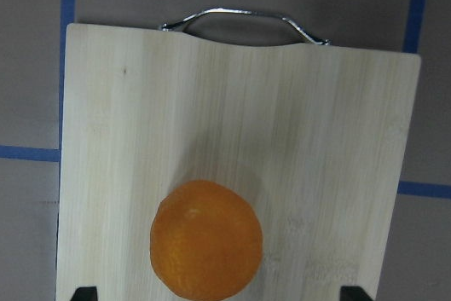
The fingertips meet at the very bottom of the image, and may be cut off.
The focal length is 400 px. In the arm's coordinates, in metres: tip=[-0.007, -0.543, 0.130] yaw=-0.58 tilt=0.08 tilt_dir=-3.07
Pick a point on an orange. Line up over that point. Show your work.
Orange: at (205, 231)
Going straight down, the gripper lands at: (214, 239)
Error right in the image: about -0.005 m
Error up in the image: about 0.004 m
Image right, in the arm's axes = (cos(yaw), sin(yaw)) = (cos(-0.58), sin(-0.58)) = (0.836, -0.548)
Image up, in the arm's axes = (-sin(yaw), cos(yaw)) = (0.548, 0.836)
Move = error right * image right + error up * image up = -0.005 * (0.836, -0.548) + 0.004 * (0.548, 0.836) = (-0.002, 0.006) m
Goal = tip + move = (-0.007, -0.543) + (-0.002, 0.006) = (-0.009, -0.537) m
Length of the move = sqrt((-0.002)^2 + 0.006^2) = 0.006 m
Lined up to begin with (within 0.02 m)? 0.006 < 0.02, so yes
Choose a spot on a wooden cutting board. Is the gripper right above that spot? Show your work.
Wooden cutting board: at (298, 126)
Going straight down, the gripper lands at: (214, 239)
Error right in the image: about 0.060 m
Error up in the image: about 0.057 m
Image right, in the arm's axes = (cos(yaw), sin(yaw)) = (cos(-0.58), sin(-0.58)) = (0.836, -0.548)
Image up, in the arm's axes = (-sin(yaw), cos(yaw)) = (0.548, 0.836)
Move = error right * image right + error up * image up = 0.060 * (0.836, -0.548) + 0.057 * (0.548, 0.836) = (0.081, 0.015) m
Goal = tip + move = (-0.007, -0.543) + (0.081, 0.015) = (0.074, -0.528) m
Length of the move = sqrt(0.081^2 + 0.015^2) = 0.082 m
Lined up (within 0.02 m)? 0.082 >= 0.02, so no
